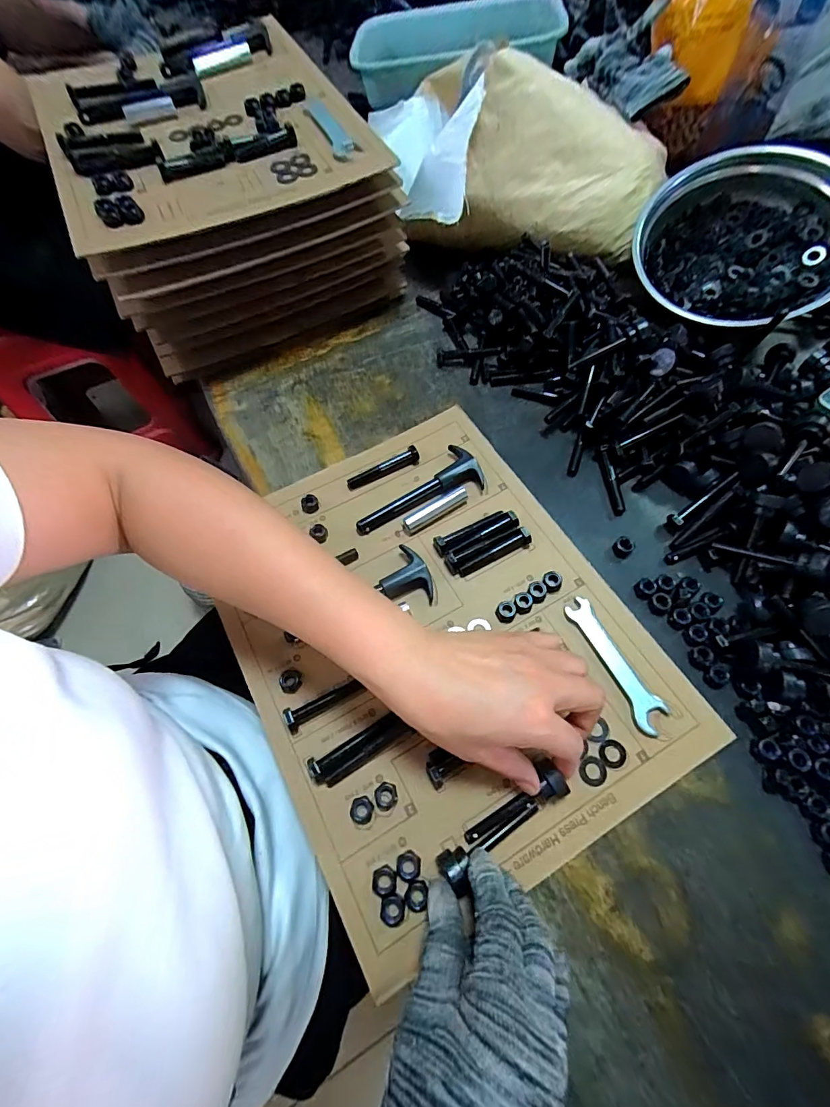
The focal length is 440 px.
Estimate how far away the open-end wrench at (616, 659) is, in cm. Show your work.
Edges: (564, 608), (658, 734)
Physical size parallel to the image plane ≈ 12.8 cm
Size in the image = √((658 − 564)² + (734 − 608)²) = 157 px
Depth = focal length × physical size / size in the image = 440 × 12.8 / 157 = 35.9 cm
